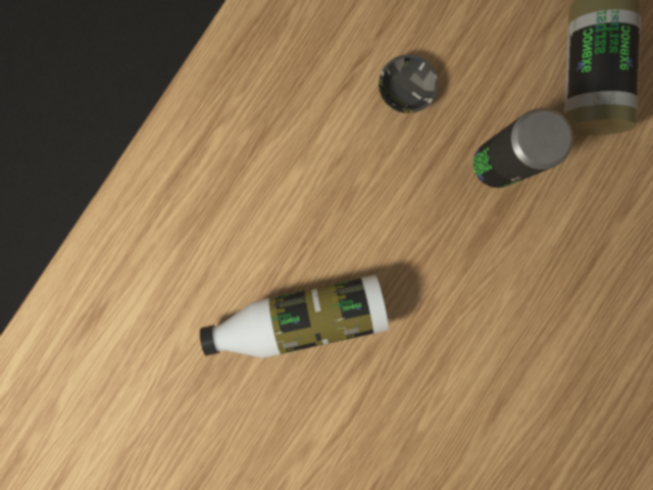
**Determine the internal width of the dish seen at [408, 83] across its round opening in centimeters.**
5.6

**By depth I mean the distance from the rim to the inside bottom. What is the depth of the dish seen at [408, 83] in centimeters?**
1.5

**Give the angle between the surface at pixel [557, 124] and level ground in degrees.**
1

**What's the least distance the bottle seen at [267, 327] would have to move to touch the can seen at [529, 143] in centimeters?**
15.3

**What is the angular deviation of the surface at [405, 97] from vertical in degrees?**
90

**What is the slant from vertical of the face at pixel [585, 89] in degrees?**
39

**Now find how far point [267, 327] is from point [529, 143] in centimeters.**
29.2

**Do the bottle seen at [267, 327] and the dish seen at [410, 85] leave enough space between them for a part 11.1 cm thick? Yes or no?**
yes

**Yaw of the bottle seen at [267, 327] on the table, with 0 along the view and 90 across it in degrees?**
76

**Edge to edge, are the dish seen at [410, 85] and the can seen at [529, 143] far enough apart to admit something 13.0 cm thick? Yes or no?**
no

